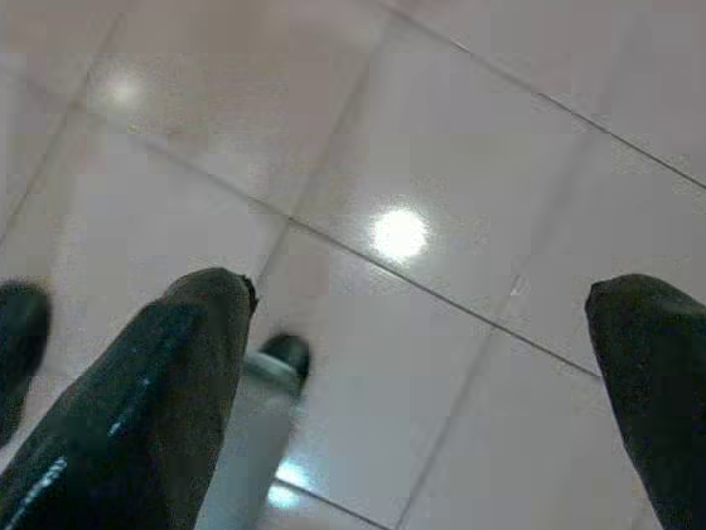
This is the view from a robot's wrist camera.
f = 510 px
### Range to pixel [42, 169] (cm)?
62 cm

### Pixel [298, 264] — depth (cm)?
63 cm

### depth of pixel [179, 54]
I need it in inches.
25 in

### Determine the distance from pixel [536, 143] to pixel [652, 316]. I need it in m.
0.62 m

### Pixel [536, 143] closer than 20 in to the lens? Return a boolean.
false

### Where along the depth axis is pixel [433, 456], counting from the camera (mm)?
627 mm

